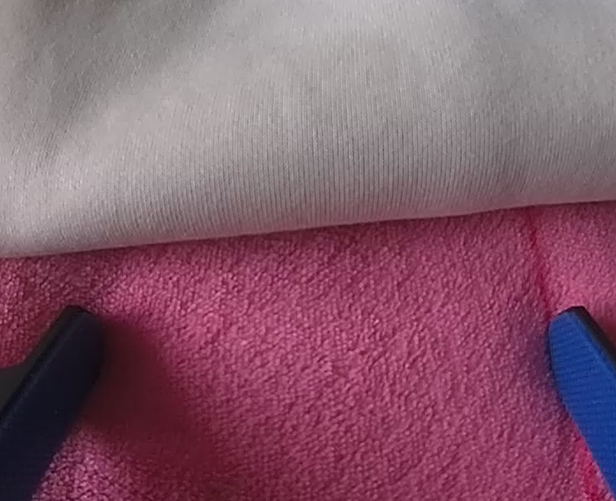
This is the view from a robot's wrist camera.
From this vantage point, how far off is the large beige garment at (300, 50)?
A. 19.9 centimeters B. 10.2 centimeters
B.

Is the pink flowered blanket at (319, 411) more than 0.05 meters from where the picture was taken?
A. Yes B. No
A.

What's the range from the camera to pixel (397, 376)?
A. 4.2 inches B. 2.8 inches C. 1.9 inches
A.

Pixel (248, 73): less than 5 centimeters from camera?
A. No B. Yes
A.

